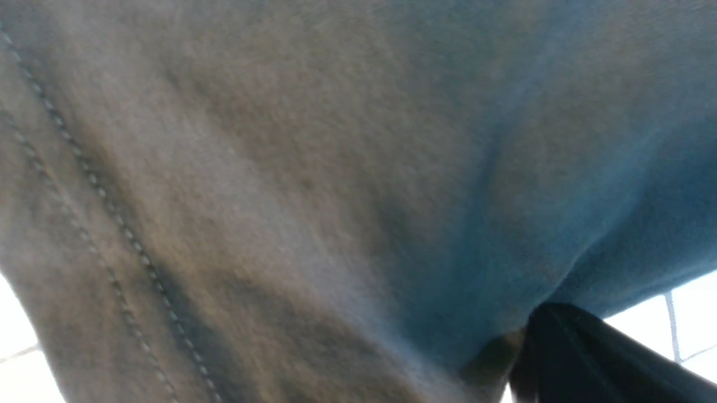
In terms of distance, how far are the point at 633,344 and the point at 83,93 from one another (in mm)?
112

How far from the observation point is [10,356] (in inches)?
4.66

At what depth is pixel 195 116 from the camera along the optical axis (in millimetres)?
100

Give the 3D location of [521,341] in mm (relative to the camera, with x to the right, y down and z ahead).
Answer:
(35, 30, 112)

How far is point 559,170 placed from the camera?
106 millimetres

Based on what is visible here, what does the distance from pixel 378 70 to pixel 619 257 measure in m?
0.069

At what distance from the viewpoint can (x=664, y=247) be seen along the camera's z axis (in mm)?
116

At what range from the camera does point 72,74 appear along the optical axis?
0.097 meters

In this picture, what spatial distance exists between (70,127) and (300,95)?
45mm

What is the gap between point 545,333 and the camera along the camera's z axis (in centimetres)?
10.0

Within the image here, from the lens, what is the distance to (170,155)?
99 millimetres

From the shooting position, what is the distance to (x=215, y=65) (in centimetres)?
9.9

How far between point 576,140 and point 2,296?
0.129 m

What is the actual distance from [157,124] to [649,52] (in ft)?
0.336

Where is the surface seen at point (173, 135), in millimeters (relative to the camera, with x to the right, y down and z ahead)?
(-36, -14, 99)

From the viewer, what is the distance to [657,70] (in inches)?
4.26

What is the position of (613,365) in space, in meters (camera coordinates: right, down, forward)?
(0.045, 0.028, 0.090)

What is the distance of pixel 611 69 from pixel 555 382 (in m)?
0.066
